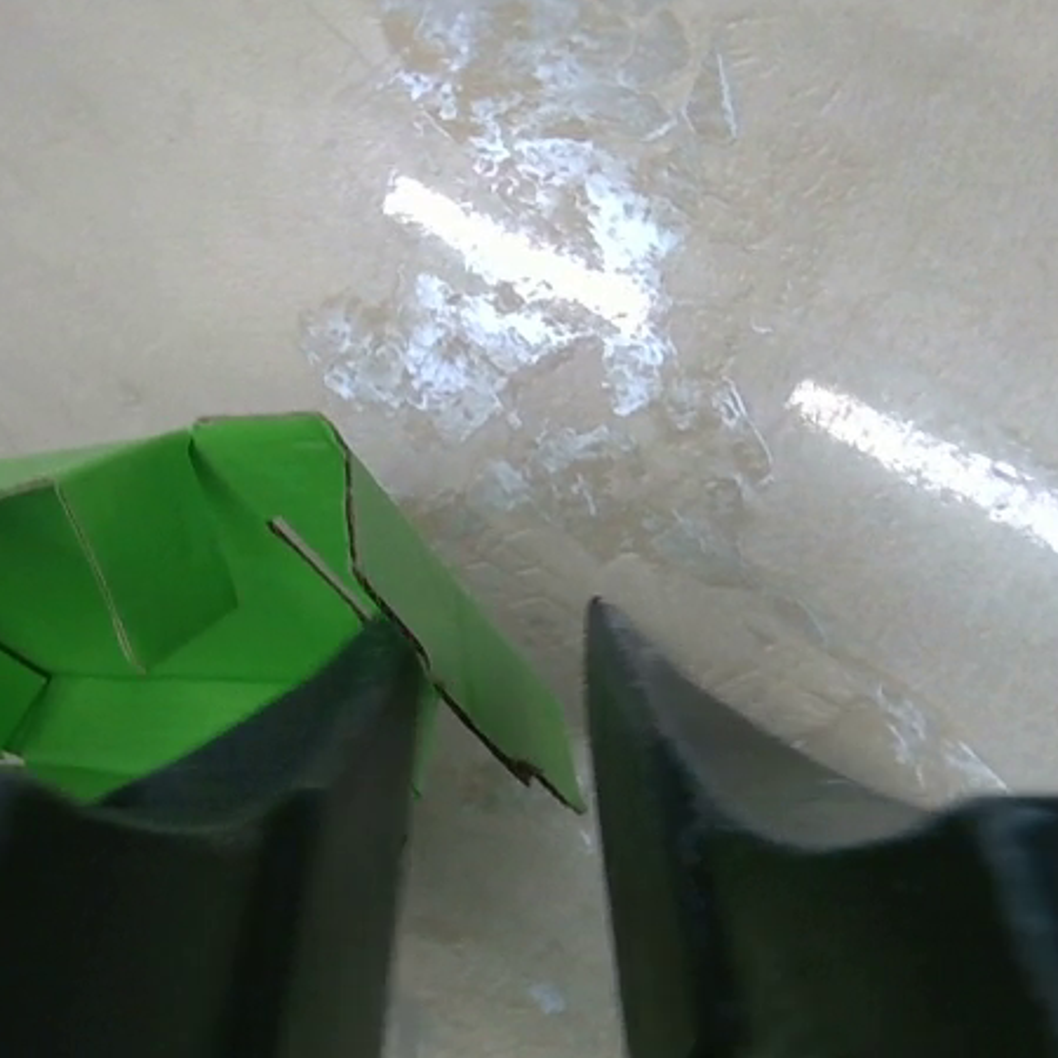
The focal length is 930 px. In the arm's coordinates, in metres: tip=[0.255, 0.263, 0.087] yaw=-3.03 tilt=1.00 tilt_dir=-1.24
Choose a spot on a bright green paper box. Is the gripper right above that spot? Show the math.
Bright green paper box: pixel (83, 612)
Where the gripper would land: (601, 612)
Offset right in the image ~ -0.099 m
Offset up in the image ~ 0.001 m
Image right, in the arm's axes = (cos(yaw), sin(yaw)) = (cos(-3.03), sin(-3.03)) = (-0.994, -0.111)
Image up, in the arm's axes = (-sin(yaw), cos(yaw)) = (0.111, -0.994)
Move = offset right * image right + offset up * image up = -0.099 * (-0.994, -0.111) + 0.001 * (0.111, -0.994) = (0.099, 0.010) m
New position = tip + move = (0.255, 0.263) + (0.099, 0.010) = (0.354, 0.273) m
Length of the move = sqrt(0.099**2 + 0.010**2) = 0.100 m
Lined up (within 0.02 m)? 0.100 >= 0.02, so no
